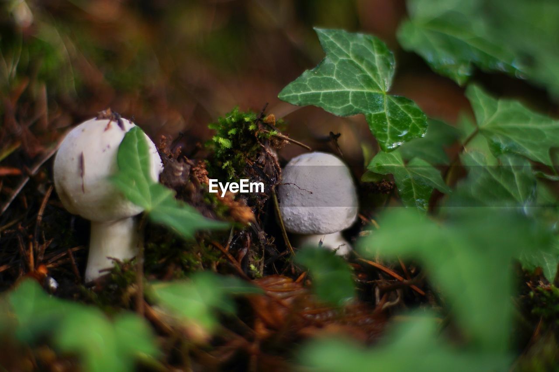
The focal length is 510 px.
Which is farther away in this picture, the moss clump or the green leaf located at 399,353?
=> the moss clump
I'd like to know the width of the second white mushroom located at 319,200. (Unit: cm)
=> 2.8cm
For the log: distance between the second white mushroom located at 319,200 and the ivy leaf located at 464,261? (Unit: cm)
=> 7.0cm
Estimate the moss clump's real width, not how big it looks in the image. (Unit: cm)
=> 1.9cm
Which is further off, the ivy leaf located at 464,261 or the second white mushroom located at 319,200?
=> the second white mushroom
